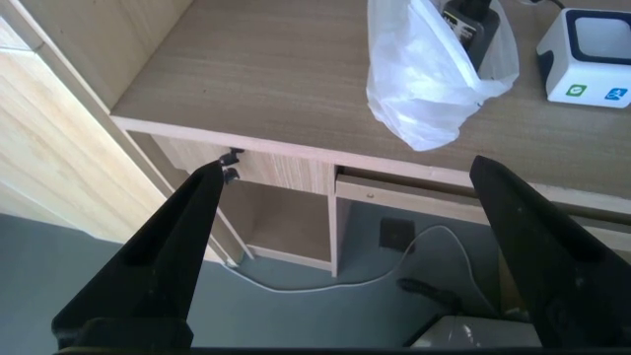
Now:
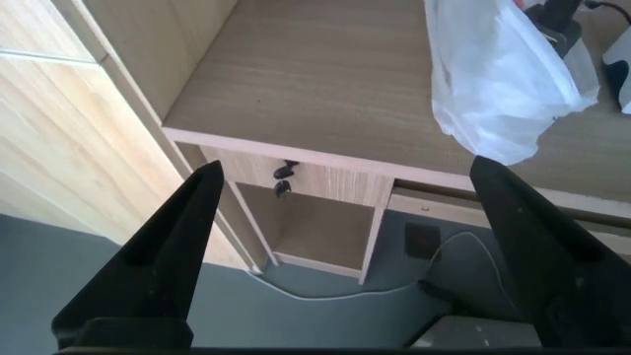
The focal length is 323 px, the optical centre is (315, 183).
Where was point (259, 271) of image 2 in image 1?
[235, 264]
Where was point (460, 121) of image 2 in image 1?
[386, 107]
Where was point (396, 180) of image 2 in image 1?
[338, 167]
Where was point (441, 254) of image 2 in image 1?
[414, 247]
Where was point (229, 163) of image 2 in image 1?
[182, 151]
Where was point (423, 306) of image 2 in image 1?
[394, 298]
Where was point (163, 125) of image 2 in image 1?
[111, 114]
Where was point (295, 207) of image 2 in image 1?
[269, 201]
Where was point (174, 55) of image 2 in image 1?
[121, 46]
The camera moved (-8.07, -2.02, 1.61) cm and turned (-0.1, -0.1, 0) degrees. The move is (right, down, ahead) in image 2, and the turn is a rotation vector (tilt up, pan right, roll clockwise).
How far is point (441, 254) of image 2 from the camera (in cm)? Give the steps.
In image 1: (414, 247)
Lens distortion: small
With the camera's turn undone = (414, 247) rotated by (0.1, 0.1, 0) degrees = (415, 246)
Parallax in x = 415 − 441 = -26 px
Pixels from centre = 415 − 315 = 100 px
Depth = (focal length × move right − pixels from centre × move ahead) ÷ parallax = (323 × (-8.07) − 100 × 1.61) ÷ (-26) = (-2606.61 − 161) ÷ (-26) = -2767.61 ÷ (-26) = 106.4 cm
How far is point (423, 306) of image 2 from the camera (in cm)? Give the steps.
In image 1: (394, 298)
Lens distortion: small
With the camera's turn undone = (394, 298) rotated by (0.1, 0.1, 0) degrees = (395, 297)
Parallax in x = 395 − 423 = -28 px
Pixels from centre = 395 − 315 = 80 px
Depth = (focal length × move right − pixels from centre × move ahead) ÷ parallax = (323 × (-8.07) − 80 × 1.61) ÷ (-28) = (-2606.61 − 128.8) ÷ (-28) = -2735.41 ÷ (-28) = 97.7 cm
